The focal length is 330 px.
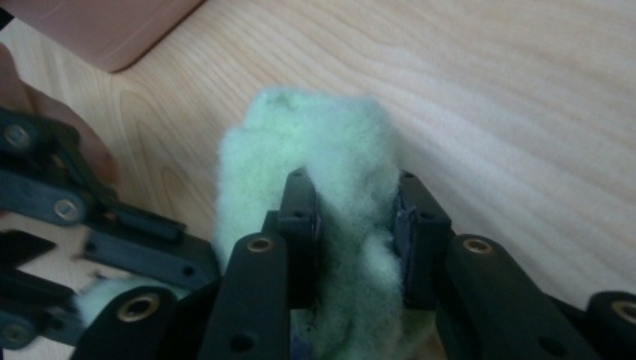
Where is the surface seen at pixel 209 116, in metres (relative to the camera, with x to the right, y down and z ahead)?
(-0.061, -0.036, 0.183)

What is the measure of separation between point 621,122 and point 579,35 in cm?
4.0

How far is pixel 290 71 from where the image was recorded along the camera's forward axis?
174 mm

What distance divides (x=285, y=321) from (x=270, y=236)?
0.025 metres

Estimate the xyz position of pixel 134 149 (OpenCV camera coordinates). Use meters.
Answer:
(-0.111, -0.019, 0.197)

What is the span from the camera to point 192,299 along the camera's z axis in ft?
0.206

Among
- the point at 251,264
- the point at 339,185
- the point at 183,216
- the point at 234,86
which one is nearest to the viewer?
the point at 251,264

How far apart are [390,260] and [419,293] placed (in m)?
0.010

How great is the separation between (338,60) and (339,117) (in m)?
0.079

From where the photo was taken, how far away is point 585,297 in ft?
0.309

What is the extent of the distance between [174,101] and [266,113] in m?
0.126

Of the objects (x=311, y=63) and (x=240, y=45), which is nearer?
(x=311, y=63)

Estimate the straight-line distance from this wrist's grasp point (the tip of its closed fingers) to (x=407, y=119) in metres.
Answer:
0.052

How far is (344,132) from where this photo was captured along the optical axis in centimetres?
9.5

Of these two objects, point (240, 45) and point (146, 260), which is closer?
point (146, 260)

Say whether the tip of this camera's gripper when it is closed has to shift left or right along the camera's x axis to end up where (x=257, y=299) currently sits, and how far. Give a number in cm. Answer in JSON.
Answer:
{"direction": "left", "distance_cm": 1.9}

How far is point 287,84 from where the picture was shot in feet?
0.561

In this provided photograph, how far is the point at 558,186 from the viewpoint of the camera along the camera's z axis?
10.8cm

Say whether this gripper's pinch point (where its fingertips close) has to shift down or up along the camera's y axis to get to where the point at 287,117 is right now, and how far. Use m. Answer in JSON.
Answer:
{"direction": "up", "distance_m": 0.028}

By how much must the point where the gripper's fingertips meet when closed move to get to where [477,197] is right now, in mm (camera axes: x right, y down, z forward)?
(48, -2, 3)

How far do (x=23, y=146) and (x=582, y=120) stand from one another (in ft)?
0.563

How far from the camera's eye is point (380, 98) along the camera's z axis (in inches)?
5.78

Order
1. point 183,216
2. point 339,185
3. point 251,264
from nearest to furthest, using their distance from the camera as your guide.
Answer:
1. point 251,264
2. point 339,185
3. point 183,216

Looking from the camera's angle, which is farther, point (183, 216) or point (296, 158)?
point (183, 216)

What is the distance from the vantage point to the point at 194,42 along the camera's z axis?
0.716ft

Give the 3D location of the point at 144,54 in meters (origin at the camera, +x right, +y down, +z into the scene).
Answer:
(-0.126, -0.092, 0.236)

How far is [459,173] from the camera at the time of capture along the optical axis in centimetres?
12.1
